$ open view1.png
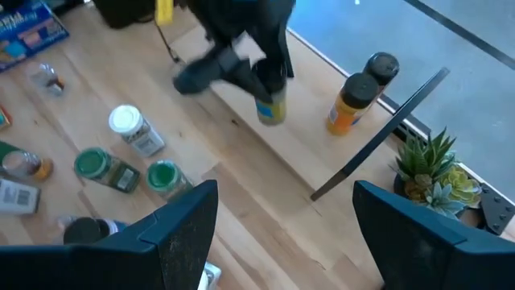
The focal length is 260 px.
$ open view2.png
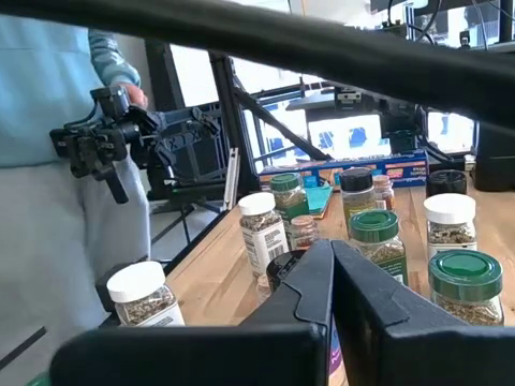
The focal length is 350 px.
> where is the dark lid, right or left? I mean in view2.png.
right
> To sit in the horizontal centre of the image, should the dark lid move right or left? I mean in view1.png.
right
